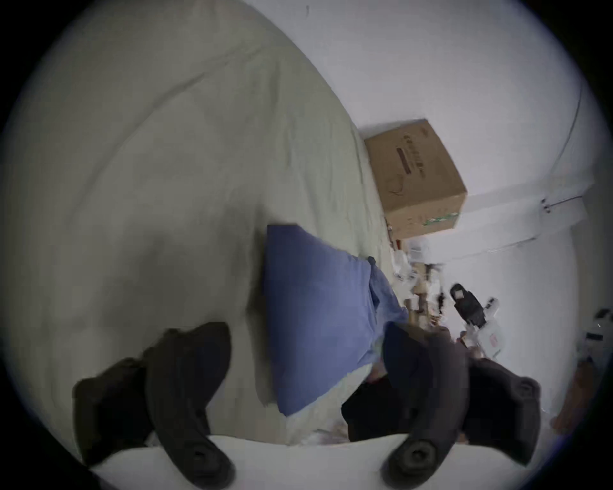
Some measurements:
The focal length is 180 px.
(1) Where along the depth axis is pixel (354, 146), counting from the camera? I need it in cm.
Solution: 62.3 centimetres
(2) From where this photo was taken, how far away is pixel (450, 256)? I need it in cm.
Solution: 232.9 centimetres
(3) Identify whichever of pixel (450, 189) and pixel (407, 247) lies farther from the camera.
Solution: pixel (407, 247)
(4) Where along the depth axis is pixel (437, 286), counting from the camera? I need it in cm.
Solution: 199.5 centimetres
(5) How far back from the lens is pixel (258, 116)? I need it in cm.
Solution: 15.6 centimetres
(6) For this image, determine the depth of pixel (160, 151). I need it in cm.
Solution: 7.3 centimetres
